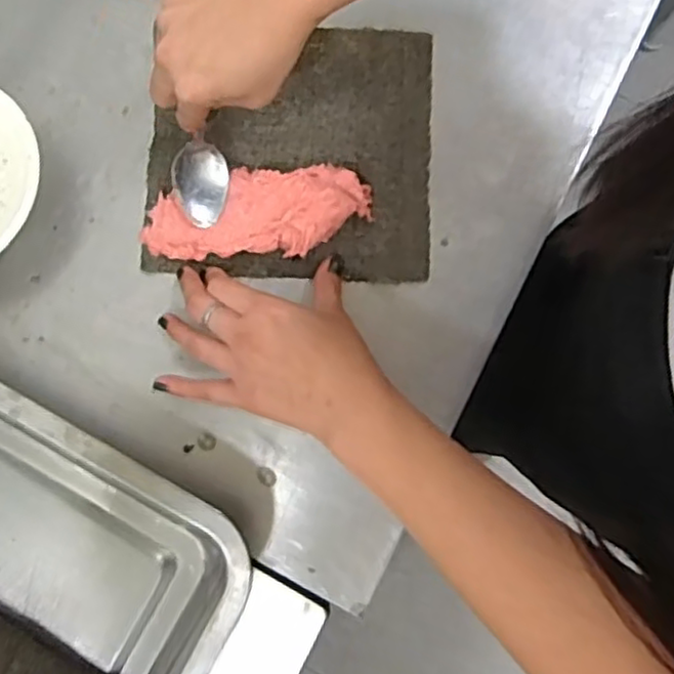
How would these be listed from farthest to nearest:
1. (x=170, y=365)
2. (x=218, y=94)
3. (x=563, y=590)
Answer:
(x=170, y=365) → (x=218, y=94) → (x=563, y=590)

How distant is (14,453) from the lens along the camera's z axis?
457 mm

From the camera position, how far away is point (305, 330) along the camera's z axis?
0.407m

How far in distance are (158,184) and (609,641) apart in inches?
14.84

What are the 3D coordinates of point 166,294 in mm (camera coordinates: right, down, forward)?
(-119, -32, 474)

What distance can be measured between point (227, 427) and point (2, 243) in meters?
0.188

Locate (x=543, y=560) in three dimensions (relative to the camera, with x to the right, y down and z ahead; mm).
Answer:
(92, 98, 334)

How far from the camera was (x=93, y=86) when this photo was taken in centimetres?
48.7

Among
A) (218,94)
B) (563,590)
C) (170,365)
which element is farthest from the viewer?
(170,365)

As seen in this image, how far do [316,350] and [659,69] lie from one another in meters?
1.209

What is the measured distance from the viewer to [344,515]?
469 millimetres

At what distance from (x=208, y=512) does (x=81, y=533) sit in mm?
100

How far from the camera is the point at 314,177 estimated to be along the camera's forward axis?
18.42 inches

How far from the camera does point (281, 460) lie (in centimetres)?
46.9

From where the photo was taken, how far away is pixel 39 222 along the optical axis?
0.477 meters

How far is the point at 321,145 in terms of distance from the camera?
1.596 feet

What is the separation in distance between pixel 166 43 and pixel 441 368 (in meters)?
0.268

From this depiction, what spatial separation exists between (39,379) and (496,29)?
0.408 metres

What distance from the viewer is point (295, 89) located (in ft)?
1.587

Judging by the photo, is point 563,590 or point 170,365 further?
point 170,365

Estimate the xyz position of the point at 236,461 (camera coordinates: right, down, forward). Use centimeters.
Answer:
(-6.8, 7.7, 46.6)

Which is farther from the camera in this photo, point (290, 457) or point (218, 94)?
point (290, 457)

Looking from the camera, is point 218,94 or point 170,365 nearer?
point 218,94
